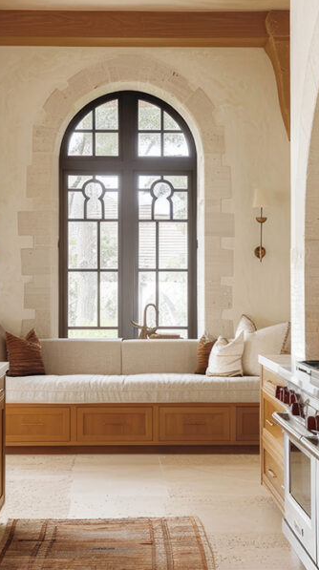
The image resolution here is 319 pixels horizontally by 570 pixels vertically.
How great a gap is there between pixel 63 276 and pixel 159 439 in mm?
1879

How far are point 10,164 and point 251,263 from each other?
88.1 inches

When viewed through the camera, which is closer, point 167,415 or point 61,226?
point 167,415

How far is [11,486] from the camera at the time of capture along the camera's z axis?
4.85 meters

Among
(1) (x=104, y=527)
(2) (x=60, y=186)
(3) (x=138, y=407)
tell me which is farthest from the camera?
(2) (x=60, y=186)

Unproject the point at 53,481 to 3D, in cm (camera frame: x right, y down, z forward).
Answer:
(-69, 128, 498)

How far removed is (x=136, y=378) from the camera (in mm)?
5862

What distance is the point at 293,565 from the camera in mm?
3541

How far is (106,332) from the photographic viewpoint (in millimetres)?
6879

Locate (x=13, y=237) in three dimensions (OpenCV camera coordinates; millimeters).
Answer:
(-1251, -410, 6528)

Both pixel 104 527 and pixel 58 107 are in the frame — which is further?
pixel 58 107

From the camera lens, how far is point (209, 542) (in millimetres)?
3834

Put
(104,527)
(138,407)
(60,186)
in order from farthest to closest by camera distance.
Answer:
(60,186) → (138,407) → (104,527)

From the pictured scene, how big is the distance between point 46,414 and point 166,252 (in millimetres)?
1973

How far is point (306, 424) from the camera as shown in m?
3.12

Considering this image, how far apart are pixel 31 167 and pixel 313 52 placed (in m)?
3.37

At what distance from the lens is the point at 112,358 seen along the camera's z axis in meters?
6.39

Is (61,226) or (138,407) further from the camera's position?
(61,226)

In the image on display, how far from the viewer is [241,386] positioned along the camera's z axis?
5751mm

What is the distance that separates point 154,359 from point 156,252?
1.05m

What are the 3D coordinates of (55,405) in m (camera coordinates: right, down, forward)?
(-0.77, 0.90, 5.71)

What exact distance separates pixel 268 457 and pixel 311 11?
94.9 inches

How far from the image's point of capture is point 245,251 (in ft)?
21.6
